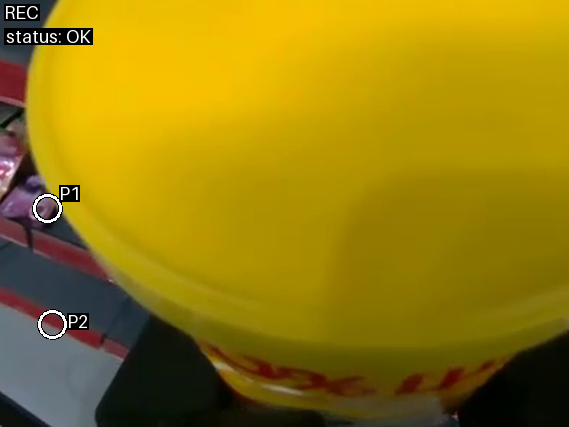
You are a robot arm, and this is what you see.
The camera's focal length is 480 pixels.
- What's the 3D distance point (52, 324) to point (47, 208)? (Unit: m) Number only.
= 0.52
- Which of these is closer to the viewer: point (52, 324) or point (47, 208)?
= point (47, 208)
